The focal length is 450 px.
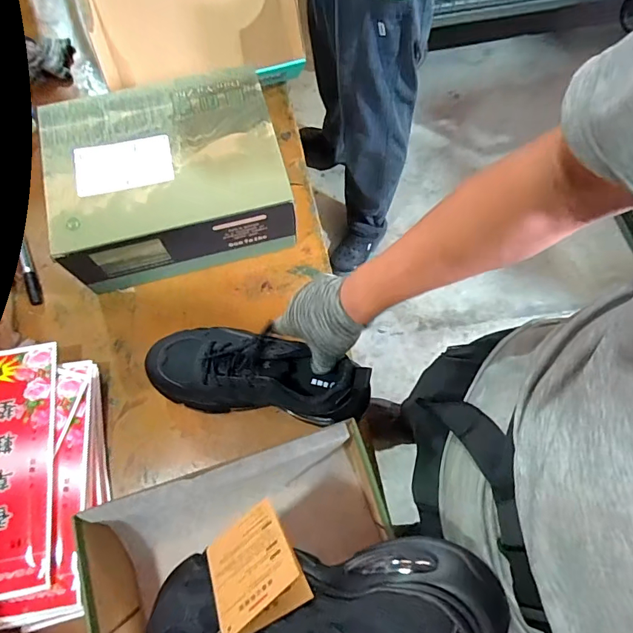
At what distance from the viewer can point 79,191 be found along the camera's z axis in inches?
23.96

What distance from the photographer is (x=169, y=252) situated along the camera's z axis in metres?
0.639

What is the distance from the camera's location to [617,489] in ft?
0.815

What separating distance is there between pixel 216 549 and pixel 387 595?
157mm

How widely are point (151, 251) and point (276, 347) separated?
231mm

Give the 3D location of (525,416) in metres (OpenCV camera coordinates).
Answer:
(0.151, 0.073, 0.325)

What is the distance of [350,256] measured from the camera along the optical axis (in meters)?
1.520

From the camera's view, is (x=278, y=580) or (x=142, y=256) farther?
(x=142, y=256)

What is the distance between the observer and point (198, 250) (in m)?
0.659

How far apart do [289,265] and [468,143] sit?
135.5 cm

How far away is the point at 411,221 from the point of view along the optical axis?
5.356 feet

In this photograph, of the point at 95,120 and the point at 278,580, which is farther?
the point at 95,120

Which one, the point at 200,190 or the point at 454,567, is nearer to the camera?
the point at 454,567

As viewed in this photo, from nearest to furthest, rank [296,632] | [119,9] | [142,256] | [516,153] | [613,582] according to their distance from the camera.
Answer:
[613,582], [296,632], [516,153], [142,256], [119,9]

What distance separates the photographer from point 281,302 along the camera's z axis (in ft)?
2.273

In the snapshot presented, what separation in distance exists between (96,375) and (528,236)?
574 millimetres

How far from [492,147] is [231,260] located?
4.778ft

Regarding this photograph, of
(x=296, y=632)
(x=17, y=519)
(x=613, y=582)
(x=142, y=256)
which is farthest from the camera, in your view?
(x=142, y=256)

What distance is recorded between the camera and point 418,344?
148.6 centimetres

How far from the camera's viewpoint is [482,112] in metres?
1.793

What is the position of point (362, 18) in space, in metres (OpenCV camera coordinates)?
(0.087, -0.564, 0.846)

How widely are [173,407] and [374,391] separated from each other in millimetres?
906

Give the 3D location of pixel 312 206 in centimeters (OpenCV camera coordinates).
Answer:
(-0.7, -18.5, 75.1)
